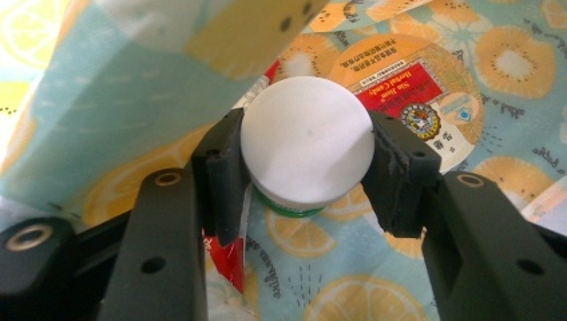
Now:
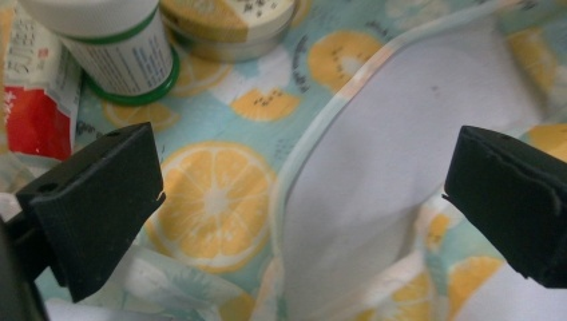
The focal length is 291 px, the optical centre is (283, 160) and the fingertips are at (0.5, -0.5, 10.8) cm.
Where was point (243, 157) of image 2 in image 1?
[400, 300]
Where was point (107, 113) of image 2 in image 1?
[270, 228]
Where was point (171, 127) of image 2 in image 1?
[329, 254]
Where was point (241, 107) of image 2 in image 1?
[394, 239]
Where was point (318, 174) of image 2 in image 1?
out of view
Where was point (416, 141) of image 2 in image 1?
out of view
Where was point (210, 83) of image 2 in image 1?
[366, 209]
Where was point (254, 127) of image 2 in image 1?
[409, 265]
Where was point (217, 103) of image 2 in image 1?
[371, 232]
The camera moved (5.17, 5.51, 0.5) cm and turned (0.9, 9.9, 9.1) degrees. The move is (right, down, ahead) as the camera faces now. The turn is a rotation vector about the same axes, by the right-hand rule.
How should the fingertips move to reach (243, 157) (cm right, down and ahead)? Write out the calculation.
Same point in image 1: (400, 300)
Lens distortion: small
Corrected for the turn = (400, 300) rotated by (-0.9, -9.9, -9.1) degrees = (365, 282)
Disparity in y = 282 − 157 = 125 px
Pixels from centre = 282 − 160 = 122 px
Depth = (focal length × move down − pixels from centre × move ahead) ÷ disparity = (291 × 5.51 − 122 × 0.5) ÷ 125 = (1603.41 − 61) ÷ 125 = 1542.41 ÷ 125 = 12.3 cm
Right of the camera = (x − centre x) × depth ÷ focal length = (243 − 283) × 12.3 ÷ 291 = -1.7 cm
Down from the camera = (y − centre y) × depth ÷ focal length = (157 − 160) × 12.3 ÷ 291 = -0.1 cm
Offset = (right, down, depth) − fingertips = (-1.7, -0.1, 12.3) − (0.5, -0.5, 10.8) = (-2.2, 0.4, 1.5) cm
Between the fingers? maybe
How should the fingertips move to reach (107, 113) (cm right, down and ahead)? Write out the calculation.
Same point in image 1: (270, 228)
Lens distortion: small
Corrected for the turn = (270, 228) rotated by (-0.9, -9.9, -9.1) degrees = (230, 240)
Disparity in y = 240 − 113 = 127 px
Pixels from centre = 240 − 160 = 80 px
Depth = (focal length × move down − pixels from centre × move ahead) ÷ disparity = (291 × 5.51 − 80 × 0.5) ÷ 127 = (1603.41 − 40) ÷ 127 = 1563.41 ÷ 127 = 12.3 cm
Right of the camera = (x − centre x) × depth ÷ focal length = (107 − 283) × 12.3 ÷ 291 = -7.4 cm
Down from the camera = (y − centre y) × depth ÷ focal length = (113 − 160) × 12.3 ÷ 291 = -2.0 cm
Offset = (right, down, depth) − fingertips = (-7.4, -2.0, 12.3) − (0.5, -0.5, 10.8) = (-7.9, -1.5, 1.5) cm
Between the fingers? no
